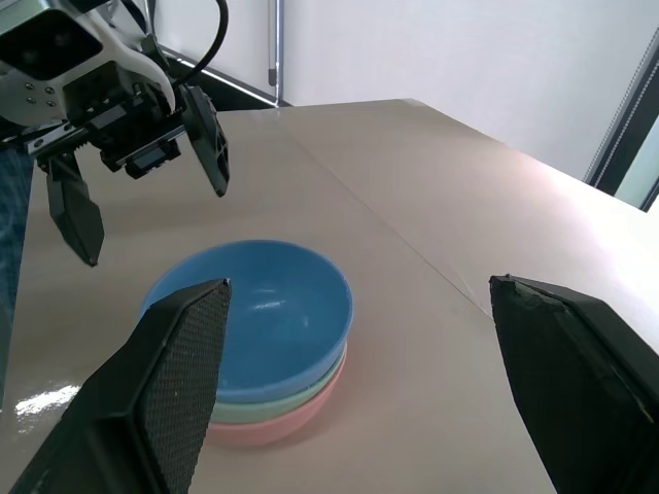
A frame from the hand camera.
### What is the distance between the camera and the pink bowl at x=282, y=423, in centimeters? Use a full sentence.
Seen from the camera, the pink bowl at x=282, y=423 lies at a depth of 25.7 centimetres.

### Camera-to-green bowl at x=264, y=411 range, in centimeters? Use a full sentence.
The green bowl at x=264, y=411 lies at roughly 24.0 centimetres from the camera.

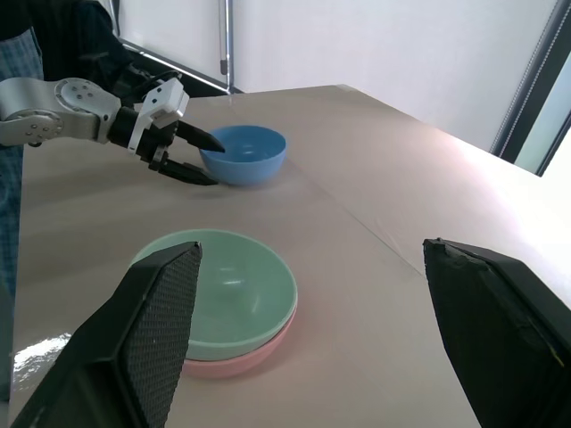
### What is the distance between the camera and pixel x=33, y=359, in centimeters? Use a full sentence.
Seen from the camera, pixel x=33, y=359 lies at a depth of 28.1 centimetres.

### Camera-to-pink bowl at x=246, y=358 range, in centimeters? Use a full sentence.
The pink bowl at x=246, y=358 lies at roughly 26.6 centimetres from the camera.

